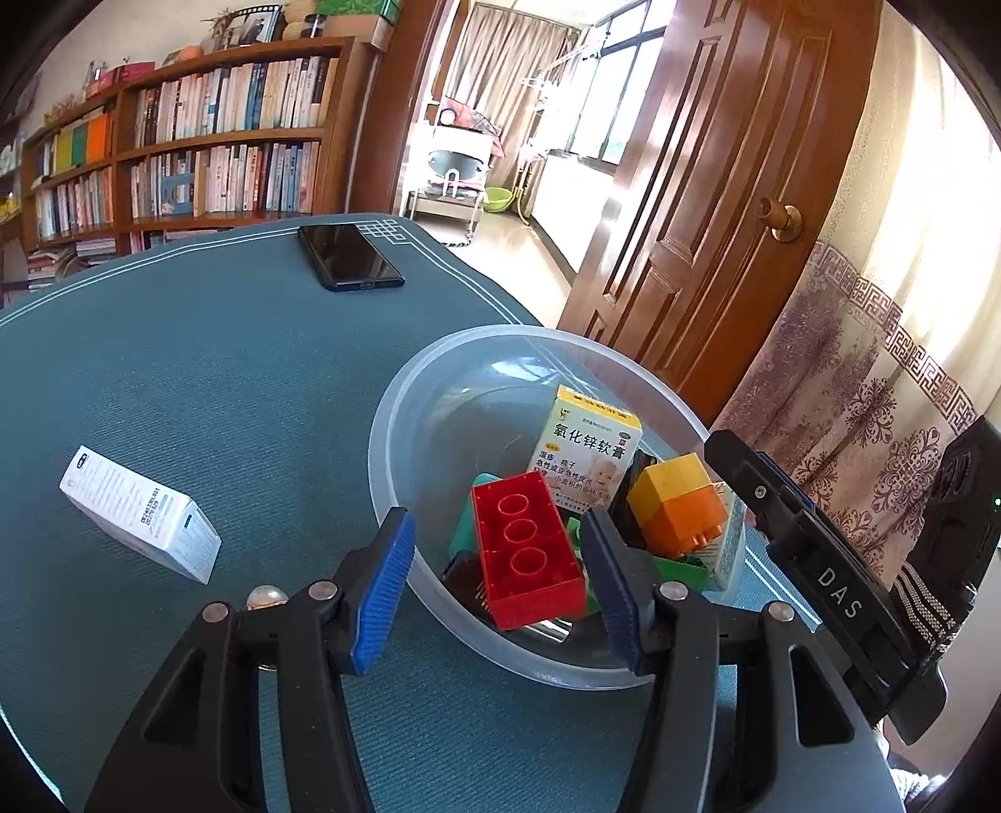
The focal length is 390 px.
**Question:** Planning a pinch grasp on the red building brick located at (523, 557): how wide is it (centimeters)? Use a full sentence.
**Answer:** Side to side, the width of the red building brick located at (523, 557) is about 3.0 centimeters.

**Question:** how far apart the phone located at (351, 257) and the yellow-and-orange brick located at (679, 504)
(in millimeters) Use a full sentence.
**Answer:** The 3D distance between the phone located at (351, 257) and the yellow-and-orange brick located at (679, 504) comes to 358 millimeters.

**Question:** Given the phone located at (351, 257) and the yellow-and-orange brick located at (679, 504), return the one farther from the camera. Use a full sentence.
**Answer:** Seen from the camera, of the phone located at (351, 257) and the yellow-and-orange brick located at (679, 504) the further one is the phone.

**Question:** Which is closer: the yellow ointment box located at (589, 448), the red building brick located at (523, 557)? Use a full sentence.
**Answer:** Depth-wise, of the yellow ointment box located at (589, 448) and the red building brick located at (523, 557), the nearer is the red building brick.

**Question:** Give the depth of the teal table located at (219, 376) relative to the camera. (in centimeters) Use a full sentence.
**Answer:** The teal table located at (219, 376) appears at a camera distance of 20.3 centimeters.

